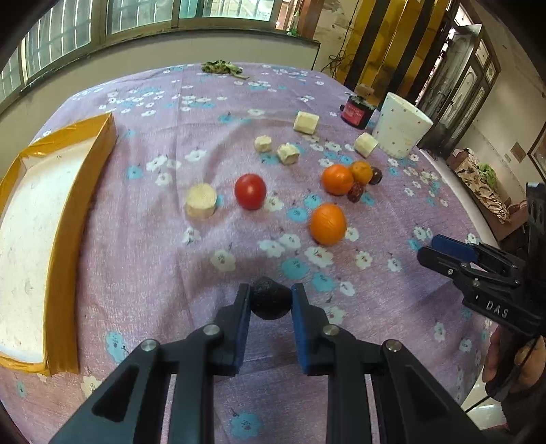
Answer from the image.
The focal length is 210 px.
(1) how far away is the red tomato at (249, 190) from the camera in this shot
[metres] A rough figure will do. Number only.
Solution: 0.18
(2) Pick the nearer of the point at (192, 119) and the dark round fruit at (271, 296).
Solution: dark round fruit at (271, 296)
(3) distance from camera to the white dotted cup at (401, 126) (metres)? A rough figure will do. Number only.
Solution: 0.27
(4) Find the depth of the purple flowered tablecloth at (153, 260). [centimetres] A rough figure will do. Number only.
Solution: 15
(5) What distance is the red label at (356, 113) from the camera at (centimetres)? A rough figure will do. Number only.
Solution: 33
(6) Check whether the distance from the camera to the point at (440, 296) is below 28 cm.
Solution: yes
